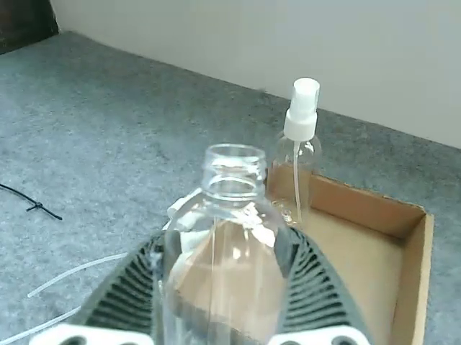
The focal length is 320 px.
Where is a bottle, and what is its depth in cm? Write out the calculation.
Position in the image: (298, 151)
Edges: (277, 147), (320, 156)
Size in the image = sqrt((320 - 277)**2 + (156 - 147)**2) = 44 px
Real size ~ 3.6 cm
Distance from the camera = focal length * real size / size in the image = 320 * 3.6 / 44 = 26.2 cm
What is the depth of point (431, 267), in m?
0.275
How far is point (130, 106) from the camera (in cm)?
45.8
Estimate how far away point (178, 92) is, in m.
0.487
